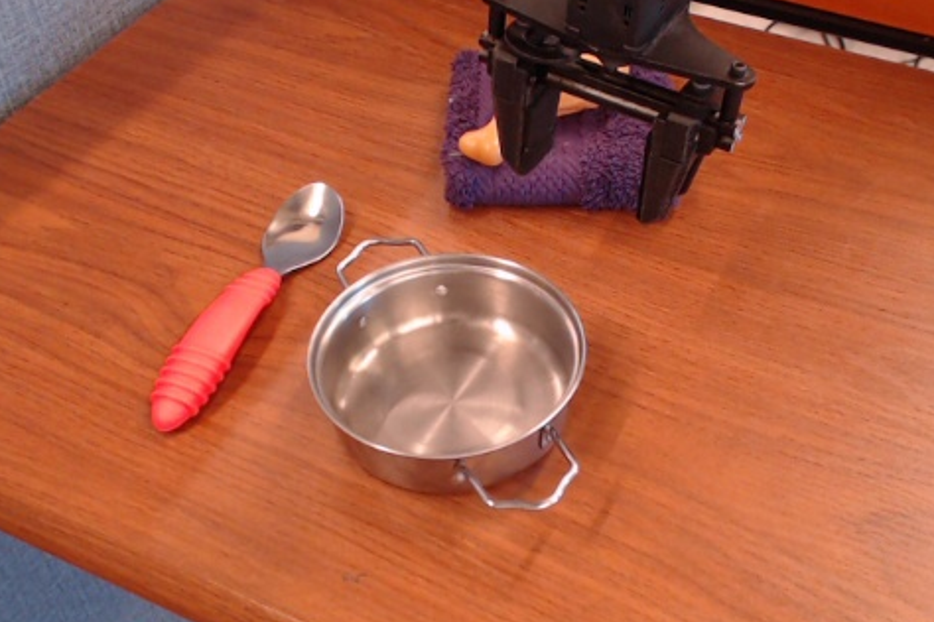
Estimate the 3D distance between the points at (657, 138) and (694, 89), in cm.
2.1
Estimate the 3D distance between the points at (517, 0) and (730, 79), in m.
0.081
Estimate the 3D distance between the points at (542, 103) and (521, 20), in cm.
3.2
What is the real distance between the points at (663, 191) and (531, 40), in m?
0.071
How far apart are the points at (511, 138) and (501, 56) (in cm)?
3.4
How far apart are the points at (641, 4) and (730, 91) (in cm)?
4.1
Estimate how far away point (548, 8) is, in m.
0.413
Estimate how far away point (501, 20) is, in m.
0.426
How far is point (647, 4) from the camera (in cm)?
38.4
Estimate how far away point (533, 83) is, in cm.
42.8
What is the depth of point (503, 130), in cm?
44.1
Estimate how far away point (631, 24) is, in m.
0.389
